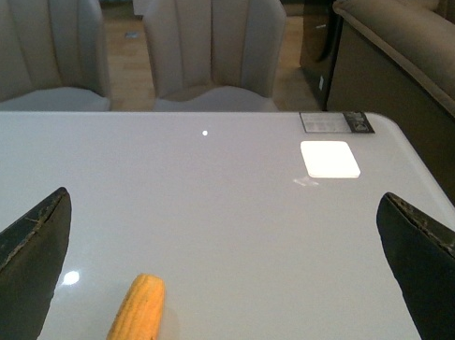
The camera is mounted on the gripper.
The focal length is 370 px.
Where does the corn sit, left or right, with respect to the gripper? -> left
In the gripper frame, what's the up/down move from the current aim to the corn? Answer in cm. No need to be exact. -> down 29cm
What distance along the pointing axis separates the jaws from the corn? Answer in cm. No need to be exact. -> 14cm
